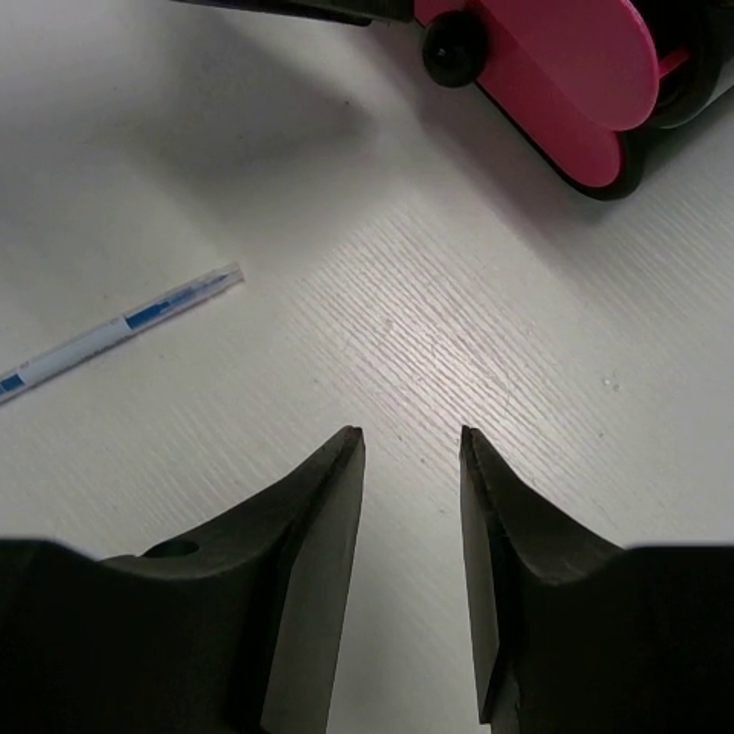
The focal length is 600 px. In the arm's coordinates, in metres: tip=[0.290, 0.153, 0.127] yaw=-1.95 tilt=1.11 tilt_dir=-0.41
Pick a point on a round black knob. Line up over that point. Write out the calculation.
Round black knob: at (454, 42)
Going straight down, the gripper lands at: (401, 472)
Gap right in the image: about 0.017 m
Gap up in the image: about 0.176 m
Image right, in the arm's axes = (cos(yaw), sin(yaw)) = (cos(-1.95), sin(-1.95)) = (-0.370, -0.929)
Image up, in the arm's axes = (-sin(yaw), cos(yaw)) = (0.929, -0.370)
Move = gap right * image right + gap up * image up = 0.017 * (-0.370, -0.929) + 0.176 * (0.929, -0.370) = (0.157, -0.081) m
New position = tip + move = (0.290, 0.153) + (0.157, -0.081) = (0.447, 0.072) m
Distance to move = sqrt(0.157^2 + (-0.081)^2) = 0.177 m
Lined up already (within 0.02 m)? 0.177 >= 0.02, so no
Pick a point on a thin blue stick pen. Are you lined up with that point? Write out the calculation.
Thin blue stick pen: at (118, 329)
Going straight down, the gripper lands at: (401, 472)
Gap right in the image: about -0.124 m
Gap up in the image: about 0.058 m
Image right, in the arm's axes = (cos(yaw), sin(yaw)) = (cos(-1.95), sin(-1.95)) = (-0.370, -0.929)
Image up, in the arm's axes = (-sin(yaw), cos(yaw)) = (0.929, -0.370)
Move = gap right * image right + gap up * image up = -0.124 * (-0.370, -0.929) + 0.058 * (0.929, -0.370) = (0.100, 0.094) m
New position = tip + move = (0.290, 0.153) + (0.100, 0.094) = (0.390, 0.247) m
Distance to move = sqrt(0.100^2 + 0.094^2) = 0.137 m
Lined up (within 0.02 m)? 0.137 >= 0.02, so no
